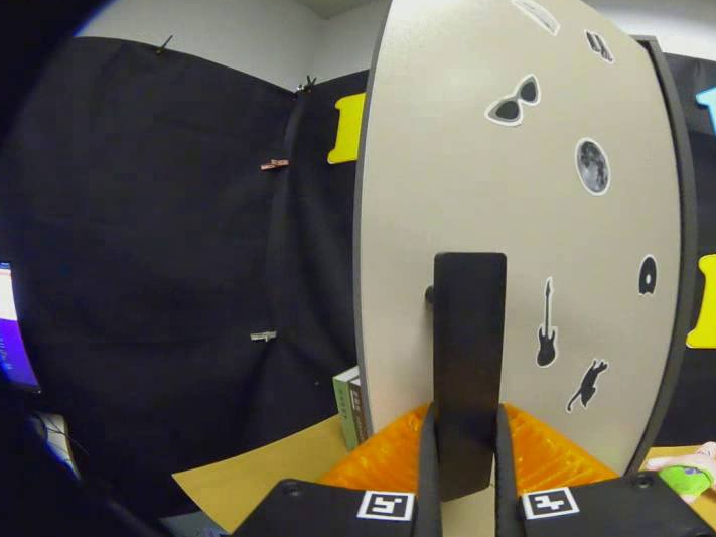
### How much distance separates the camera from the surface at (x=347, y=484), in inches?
3.1 inches

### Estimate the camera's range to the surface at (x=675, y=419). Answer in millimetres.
319 millimetres

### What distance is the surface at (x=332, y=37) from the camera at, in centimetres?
95.4 centimetres

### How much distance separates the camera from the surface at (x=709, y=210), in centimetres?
29.1 centimetres

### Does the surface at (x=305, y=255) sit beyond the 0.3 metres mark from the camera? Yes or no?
yes

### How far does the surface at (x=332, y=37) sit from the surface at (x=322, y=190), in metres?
0.773 metres

